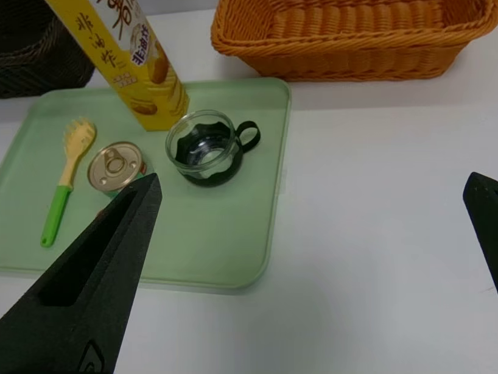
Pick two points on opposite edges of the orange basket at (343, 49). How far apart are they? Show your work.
True size ≈ 27.9 cm
Edges: (211, 31), (490, 31)
Apparent size = 490 - 211 = 279 px
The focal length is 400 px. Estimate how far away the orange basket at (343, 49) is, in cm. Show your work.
Distance = focal length · true size / apparent size = 400 · 27.9 / 279 = 40.0 cm
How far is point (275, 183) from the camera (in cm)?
42.6
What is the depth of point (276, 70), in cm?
47.1
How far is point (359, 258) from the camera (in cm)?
36.9
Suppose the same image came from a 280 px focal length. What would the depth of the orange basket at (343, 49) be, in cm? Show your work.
Distance = focal length · true size / apparent size = 280 · 27.9 / 279 = 28.0 cm
